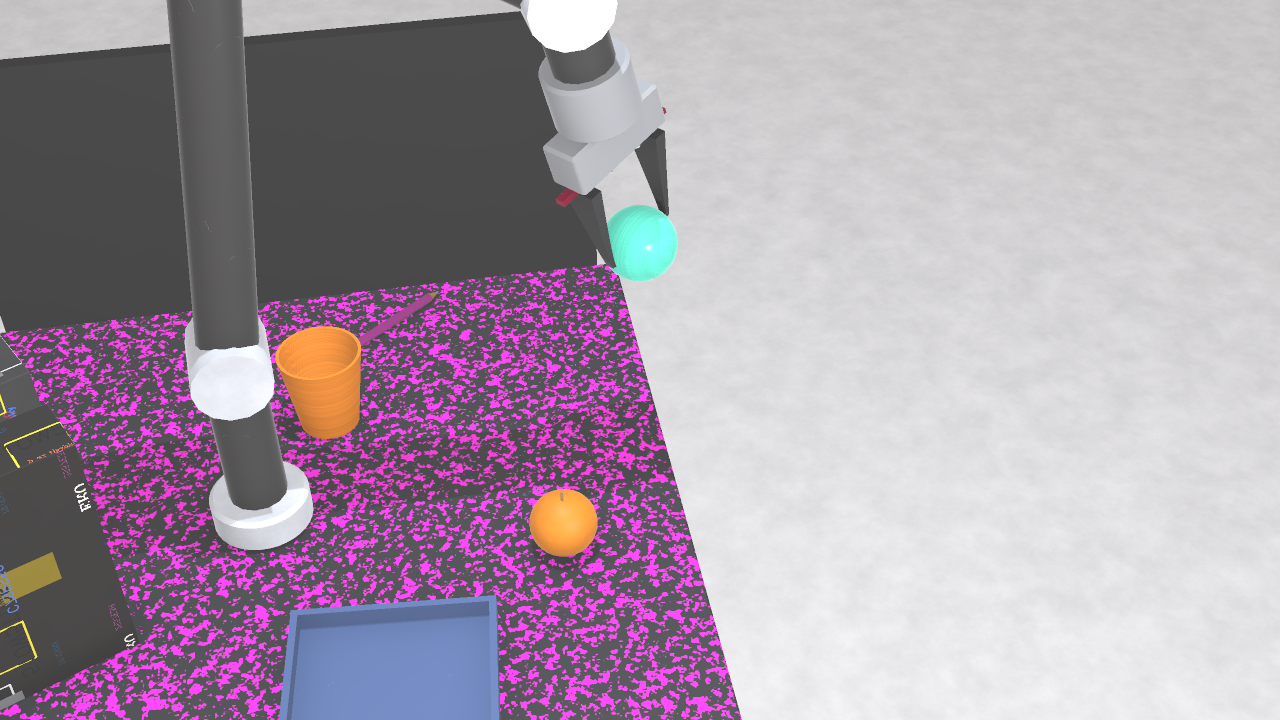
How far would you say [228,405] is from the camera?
1.313 m

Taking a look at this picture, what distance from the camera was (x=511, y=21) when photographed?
1798 millimetres

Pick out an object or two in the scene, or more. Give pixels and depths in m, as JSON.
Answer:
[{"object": "ball", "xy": [642, 242], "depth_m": 1.345}]

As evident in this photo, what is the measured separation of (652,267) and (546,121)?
583 millimetres

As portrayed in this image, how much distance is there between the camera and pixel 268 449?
137.5cm

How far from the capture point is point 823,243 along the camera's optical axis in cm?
299.4

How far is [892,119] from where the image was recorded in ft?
10.945

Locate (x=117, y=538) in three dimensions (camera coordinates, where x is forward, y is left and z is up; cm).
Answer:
(143.1, 47.0, -16.1)

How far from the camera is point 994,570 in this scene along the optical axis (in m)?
2.348

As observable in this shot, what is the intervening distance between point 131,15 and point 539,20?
2884mm

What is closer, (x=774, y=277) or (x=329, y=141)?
(x=329, y=141)

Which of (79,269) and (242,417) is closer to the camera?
(242,417)

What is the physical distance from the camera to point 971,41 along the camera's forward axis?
11.784ft

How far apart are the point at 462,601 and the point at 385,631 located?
0.069 meters

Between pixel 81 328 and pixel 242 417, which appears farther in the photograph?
pixel 81 328

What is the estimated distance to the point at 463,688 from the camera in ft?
4.234

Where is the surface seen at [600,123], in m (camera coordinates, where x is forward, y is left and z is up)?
(1.229, 0.031, 0.183)

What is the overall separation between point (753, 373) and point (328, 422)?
4.227 ft
